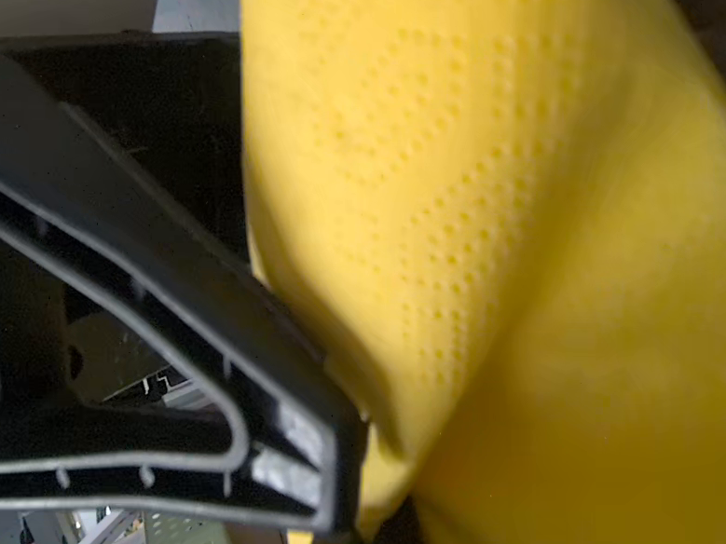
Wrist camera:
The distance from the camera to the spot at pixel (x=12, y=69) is 9.6 centimeters.
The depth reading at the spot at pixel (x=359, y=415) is 7.4 centimeters.
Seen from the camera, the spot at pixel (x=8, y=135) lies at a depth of 8.6 centimeters.
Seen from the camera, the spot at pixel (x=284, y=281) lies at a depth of 8.1 centimeters.
